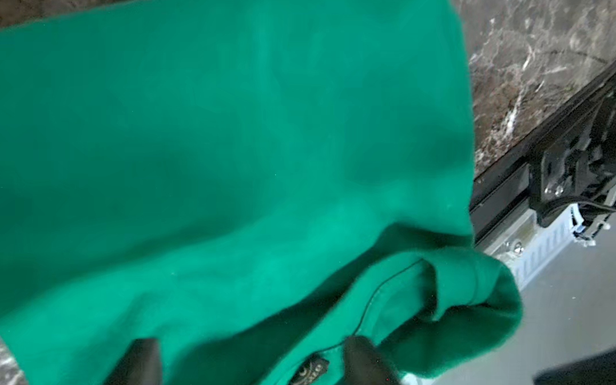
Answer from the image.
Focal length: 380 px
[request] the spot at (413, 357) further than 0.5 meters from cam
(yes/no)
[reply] no
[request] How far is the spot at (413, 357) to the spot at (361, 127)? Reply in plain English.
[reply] Close to 0.115 meters.
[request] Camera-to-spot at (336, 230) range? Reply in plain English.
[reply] I'd say 0.163 meters.
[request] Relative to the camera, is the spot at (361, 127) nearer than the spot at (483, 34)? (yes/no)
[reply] yes
